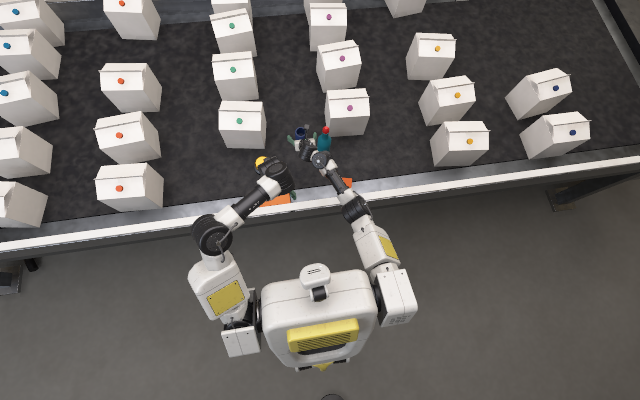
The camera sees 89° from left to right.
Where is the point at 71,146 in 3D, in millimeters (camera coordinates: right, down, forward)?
(-1424, -307, 1865)

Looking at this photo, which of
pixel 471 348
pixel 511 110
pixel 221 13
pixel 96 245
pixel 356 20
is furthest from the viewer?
pixel 471 348

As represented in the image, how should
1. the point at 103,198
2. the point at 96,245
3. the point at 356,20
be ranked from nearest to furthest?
the point at 103,198 → the point at 96,245 → the point at 356,20

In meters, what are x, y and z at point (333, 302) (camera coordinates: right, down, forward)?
(0.046, 0.351, 1.114)

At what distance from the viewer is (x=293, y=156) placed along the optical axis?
1.917 meters

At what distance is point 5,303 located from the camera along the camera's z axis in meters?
2.380

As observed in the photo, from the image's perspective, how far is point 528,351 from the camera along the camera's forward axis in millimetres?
2464

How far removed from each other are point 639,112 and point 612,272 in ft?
4.370

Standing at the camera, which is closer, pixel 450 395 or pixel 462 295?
pixel 450 395

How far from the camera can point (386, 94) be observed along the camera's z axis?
2086 mm

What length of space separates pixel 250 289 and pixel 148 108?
1.343 m

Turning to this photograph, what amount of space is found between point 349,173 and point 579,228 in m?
2.276

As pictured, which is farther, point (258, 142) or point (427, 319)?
point (427, 319)

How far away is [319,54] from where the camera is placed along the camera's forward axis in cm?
192.0

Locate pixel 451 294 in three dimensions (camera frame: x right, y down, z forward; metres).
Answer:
(1.037, 0.745, 2.566)

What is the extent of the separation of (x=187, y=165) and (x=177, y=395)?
1.618m

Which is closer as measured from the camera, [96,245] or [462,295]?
[96,245]

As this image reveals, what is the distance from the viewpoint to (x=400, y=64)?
7.106ft

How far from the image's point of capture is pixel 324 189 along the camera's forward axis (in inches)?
73.97

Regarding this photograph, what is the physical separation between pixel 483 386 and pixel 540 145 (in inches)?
68.78

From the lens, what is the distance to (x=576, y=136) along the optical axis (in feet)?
5.915

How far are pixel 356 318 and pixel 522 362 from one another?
207.8 centimetres

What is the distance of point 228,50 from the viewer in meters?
2.007
